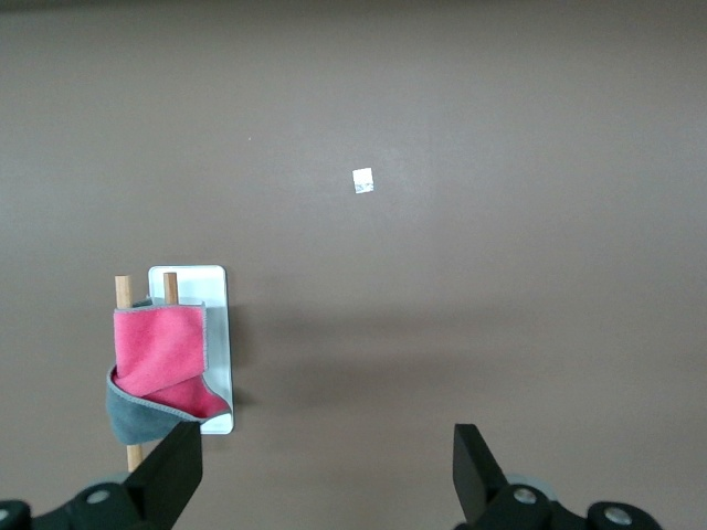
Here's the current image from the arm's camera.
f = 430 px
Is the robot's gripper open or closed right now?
Open
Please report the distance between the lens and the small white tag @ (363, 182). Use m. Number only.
0.57
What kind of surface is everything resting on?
A plain grey-brown surface
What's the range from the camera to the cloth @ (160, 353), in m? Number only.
0.47
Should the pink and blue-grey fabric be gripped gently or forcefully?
Gently
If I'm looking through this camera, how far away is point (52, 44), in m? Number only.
0.57
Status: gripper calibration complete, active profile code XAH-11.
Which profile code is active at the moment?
The active profile code is XAH-11.
